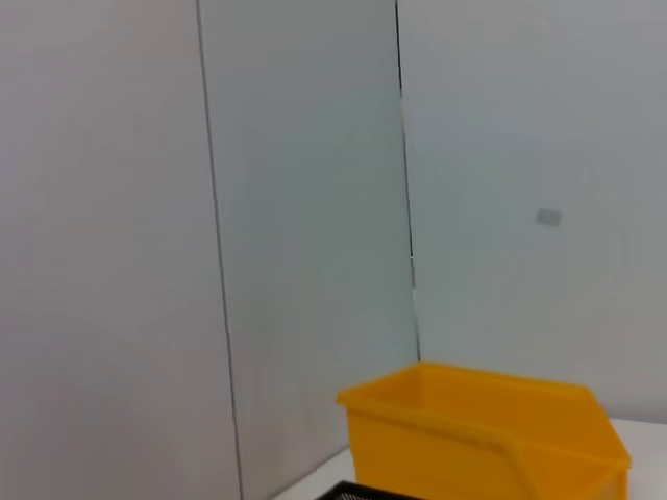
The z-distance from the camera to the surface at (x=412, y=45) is 92 centimetres.
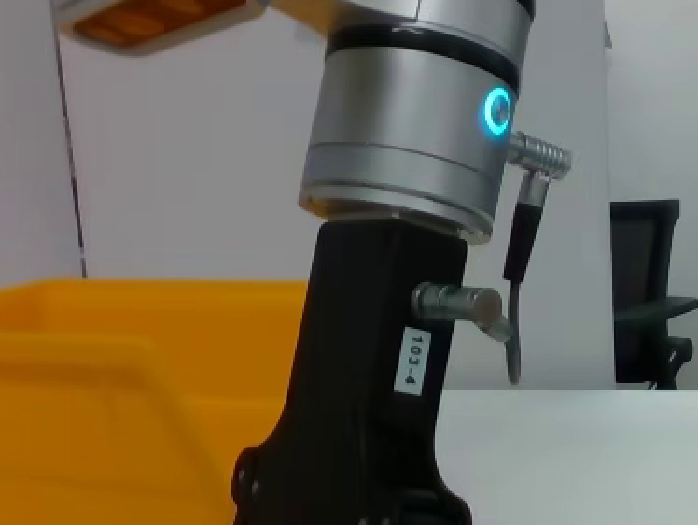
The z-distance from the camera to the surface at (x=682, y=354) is 187 centimetres.
